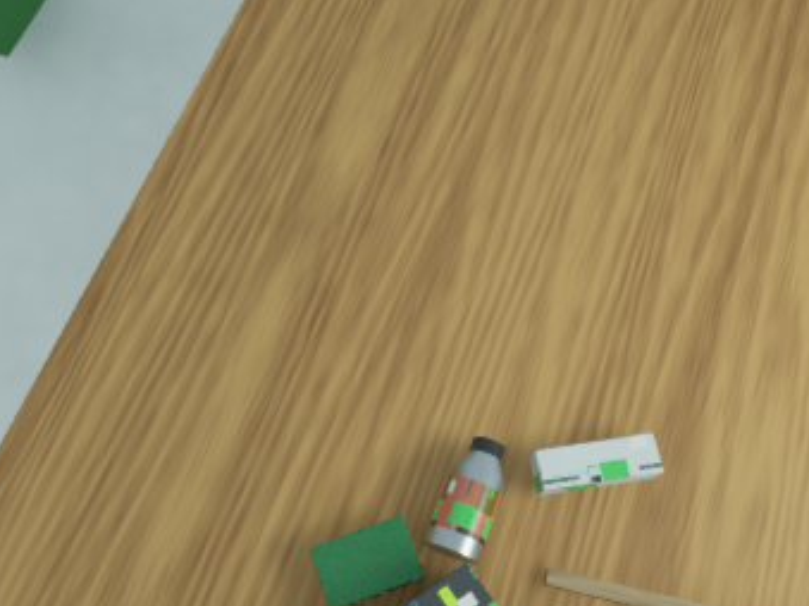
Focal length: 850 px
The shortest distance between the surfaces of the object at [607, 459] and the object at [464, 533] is 1.0 inches.
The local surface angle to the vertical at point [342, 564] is 90 deg.
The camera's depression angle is 67 deg.
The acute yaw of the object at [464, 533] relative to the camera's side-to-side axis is 69 deg.
